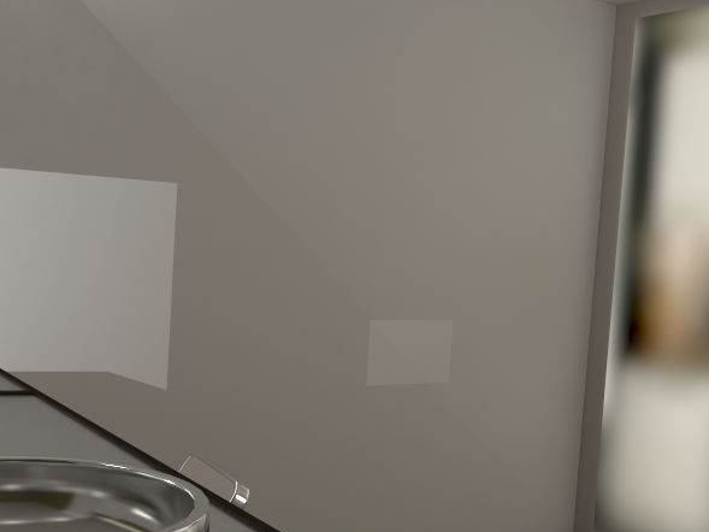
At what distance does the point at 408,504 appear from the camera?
4.99 m

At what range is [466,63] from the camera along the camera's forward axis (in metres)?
5.02

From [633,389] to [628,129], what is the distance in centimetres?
128

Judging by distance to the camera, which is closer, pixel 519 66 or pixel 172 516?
pixel 172 516

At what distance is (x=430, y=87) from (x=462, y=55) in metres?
0.24

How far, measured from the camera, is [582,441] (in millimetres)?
5546

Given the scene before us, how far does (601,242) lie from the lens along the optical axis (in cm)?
551

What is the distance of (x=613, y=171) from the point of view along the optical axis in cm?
546

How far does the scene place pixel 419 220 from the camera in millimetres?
4928

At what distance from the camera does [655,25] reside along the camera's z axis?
5248mm

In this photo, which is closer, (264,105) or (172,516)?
(172,516)

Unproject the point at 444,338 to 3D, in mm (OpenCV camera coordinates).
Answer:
(423, 343, 5045)

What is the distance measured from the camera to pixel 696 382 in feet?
16.2

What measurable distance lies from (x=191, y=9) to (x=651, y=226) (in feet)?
7.96

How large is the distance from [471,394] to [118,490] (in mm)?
4221

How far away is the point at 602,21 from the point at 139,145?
2562mm

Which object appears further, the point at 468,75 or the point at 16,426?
the point at 468,75

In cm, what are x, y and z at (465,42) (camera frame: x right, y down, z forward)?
(51, -104, 501)

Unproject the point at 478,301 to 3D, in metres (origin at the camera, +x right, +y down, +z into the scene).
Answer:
(0.59, 0.17, 5.14)

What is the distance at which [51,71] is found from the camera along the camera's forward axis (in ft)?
13.1

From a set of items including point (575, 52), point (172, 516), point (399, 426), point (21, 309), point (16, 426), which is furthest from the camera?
point (575, 52)

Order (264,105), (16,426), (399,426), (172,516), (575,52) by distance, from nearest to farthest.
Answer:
(172,516), (16,426), (264,105), (399,426), (575,52)

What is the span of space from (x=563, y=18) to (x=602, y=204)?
3.12 feet
